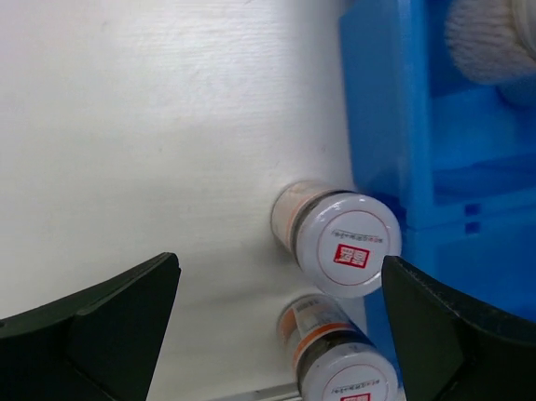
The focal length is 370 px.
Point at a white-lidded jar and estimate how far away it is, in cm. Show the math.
Pixel: (338, 233)
Edges: (319, 287), (348, 191)
Apparent size = √((348 − 319)² + (287 − 191)²) = 100 px
Physical size ≈ 5.7 cm
Depth = focal length × physical size / apparent size = 370 × 5.7 / 100 = 21.1 cm
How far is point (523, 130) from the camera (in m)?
0.327
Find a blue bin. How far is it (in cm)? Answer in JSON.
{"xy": [460, 155], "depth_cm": 31.7}
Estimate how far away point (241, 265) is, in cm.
29.4
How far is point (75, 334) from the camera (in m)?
0.081
